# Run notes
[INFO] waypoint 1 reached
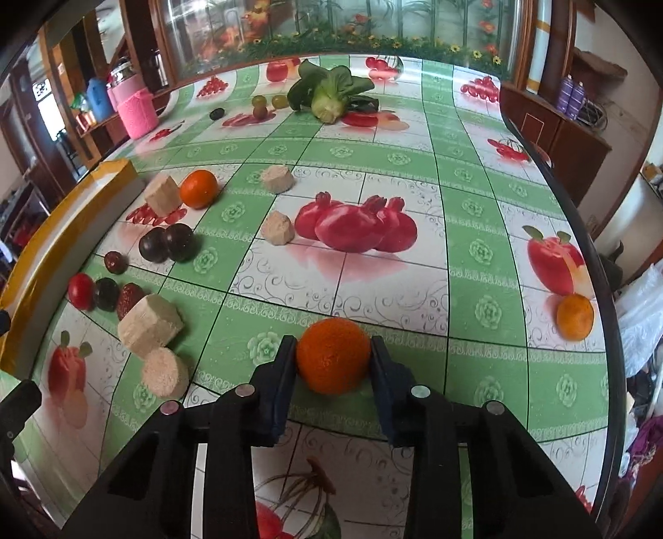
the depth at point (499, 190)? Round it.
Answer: Roughly 8 in
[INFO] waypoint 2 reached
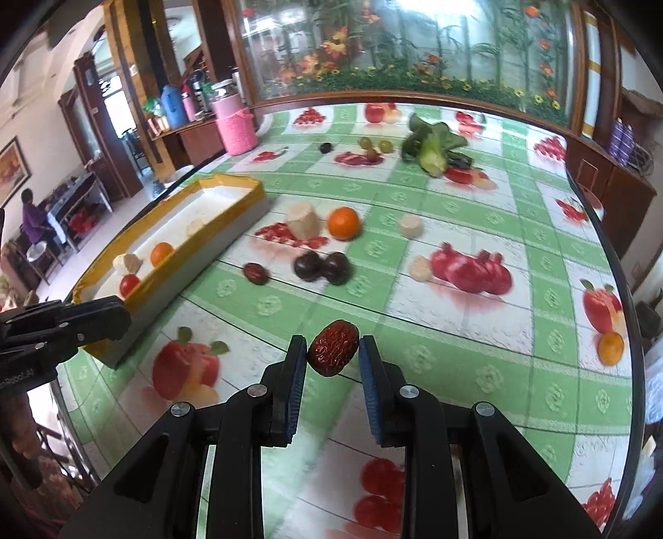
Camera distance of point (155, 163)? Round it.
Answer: Roughly 72 in
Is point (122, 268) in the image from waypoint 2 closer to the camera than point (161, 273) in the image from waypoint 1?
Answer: No
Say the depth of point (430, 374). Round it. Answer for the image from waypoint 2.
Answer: Roughly 6 in
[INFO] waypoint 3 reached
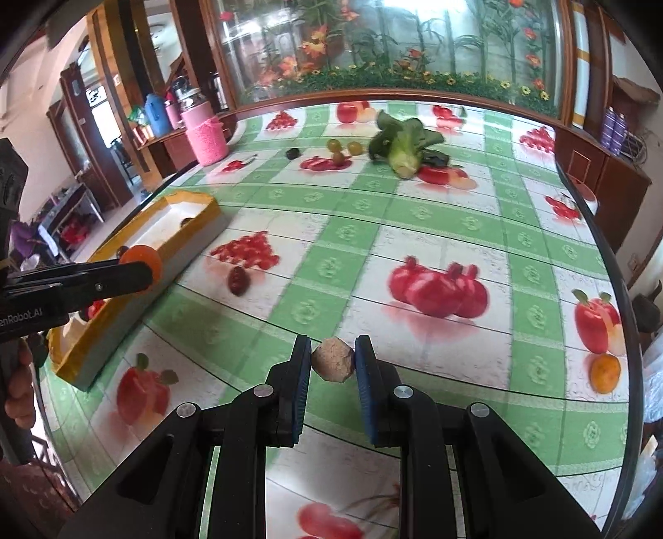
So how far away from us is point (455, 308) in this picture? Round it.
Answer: Roughly 7 in
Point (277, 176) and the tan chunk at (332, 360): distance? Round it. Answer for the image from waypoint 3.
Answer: Roughly 13 in
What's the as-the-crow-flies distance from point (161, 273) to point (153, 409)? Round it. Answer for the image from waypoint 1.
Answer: Roughly 4 in
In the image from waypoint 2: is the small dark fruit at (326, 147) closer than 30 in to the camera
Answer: Yes
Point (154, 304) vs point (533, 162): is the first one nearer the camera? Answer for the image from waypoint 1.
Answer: Yes
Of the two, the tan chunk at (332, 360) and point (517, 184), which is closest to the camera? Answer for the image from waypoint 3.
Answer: The tan chunk at (332, 360)
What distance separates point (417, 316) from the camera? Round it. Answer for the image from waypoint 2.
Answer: Roughly 8 in
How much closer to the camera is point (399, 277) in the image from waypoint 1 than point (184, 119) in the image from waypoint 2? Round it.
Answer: 47 in
